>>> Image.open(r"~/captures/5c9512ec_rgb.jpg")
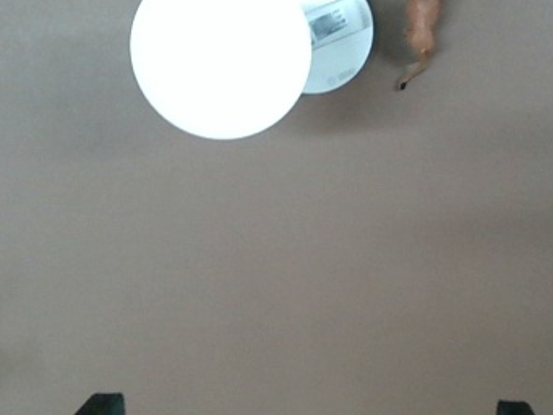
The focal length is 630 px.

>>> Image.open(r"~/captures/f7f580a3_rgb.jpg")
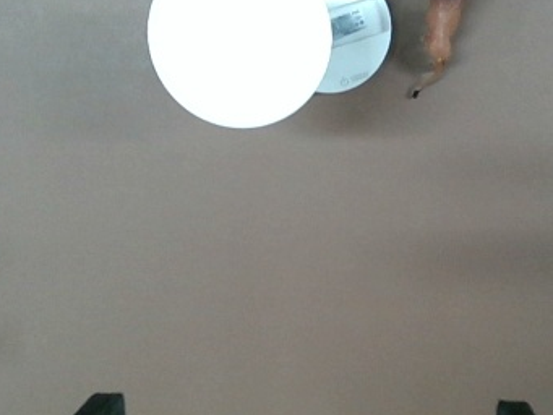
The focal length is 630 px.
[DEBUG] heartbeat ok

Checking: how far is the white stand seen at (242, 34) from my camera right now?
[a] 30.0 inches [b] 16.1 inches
[b] 16.1 inches
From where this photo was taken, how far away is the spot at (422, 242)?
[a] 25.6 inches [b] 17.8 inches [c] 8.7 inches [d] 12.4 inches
[a] 25.6 inches
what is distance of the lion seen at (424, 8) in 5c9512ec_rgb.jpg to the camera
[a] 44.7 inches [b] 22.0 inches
[b] 22.0 inches
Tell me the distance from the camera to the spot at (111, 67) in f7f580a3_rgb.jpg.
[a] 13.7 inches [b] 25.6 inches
[b] 25.6 inches
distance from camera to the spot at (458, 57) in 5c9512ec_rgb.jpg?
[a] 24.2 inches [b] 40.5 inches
[a] 24.2 inches
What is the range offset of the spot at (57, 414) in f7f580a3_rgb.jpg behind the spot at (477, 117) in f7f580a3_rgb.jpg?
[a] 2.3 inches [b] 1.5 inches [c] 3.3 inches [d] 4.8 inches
[d] 4.8 inches
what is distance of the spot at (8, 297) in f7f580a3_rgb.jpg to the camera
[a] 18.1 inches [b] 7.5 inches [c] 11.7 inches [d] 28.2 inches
[d] 28.2 inches
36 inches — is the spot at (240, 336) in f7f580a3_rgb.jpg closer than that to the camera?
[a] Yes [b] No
[a] Yes
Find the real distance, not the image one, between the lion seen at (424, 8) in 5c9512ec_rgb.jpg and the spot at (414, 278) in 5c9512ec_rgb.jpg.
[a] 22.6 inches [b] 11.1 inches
[b] 11.1 inches
